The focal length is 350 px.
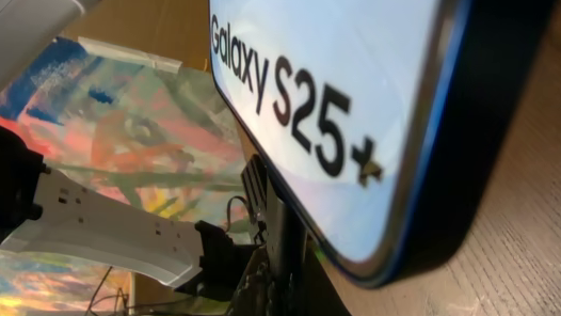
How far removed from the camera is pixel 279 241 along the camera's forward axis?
0.255 ft

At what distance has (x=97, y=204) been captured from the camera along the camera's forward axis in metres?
0.35

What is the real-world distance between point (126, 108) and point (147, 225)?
0.65 metres

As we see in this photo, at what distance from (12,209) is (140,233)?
4.87 inches

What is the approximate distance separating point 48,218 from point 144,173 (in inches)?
34.66

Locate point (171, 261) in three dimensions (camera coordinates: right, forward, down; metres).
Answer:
(-0.123, 0.390, 0.116)

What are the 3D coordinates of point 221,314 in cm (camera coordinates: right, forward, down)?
(-7.6, 44.7, 20.0)

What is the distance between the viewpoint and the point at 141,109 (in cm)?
95.1

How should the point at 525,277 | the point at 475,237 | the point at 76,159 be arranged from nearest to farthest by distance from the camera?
the point at 525,277, the point at 475,237, the point at 76,159

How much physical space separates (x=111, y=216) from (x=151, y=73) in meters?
0.61

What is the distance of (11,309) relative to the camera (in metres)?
1.34

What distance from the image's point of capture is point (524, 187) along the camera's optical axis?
0.27 metres

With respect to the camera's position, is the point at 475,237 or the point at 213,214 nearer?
the point at 475,237

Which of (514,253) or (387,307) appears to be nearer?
(514,253)

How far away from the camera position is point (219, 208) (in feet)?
4.57

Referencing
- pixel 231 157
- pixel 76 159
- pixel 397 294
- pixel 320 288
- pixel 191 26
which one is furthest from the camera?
pixel 231 157

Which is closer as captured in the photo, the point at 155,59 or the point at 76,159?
the point at 155,59

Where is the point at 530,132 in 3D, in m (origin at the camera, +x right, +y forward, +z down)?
(0.192, 0.267, -0.019)

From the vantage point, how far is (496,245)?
27.9 centimetres

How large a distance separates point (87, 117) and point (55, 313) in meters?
0.96

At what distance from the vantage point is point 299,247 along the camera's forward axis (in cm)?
7.9

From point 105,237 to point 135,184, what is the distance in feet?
2.94

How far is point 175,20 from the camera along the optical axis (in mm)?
785
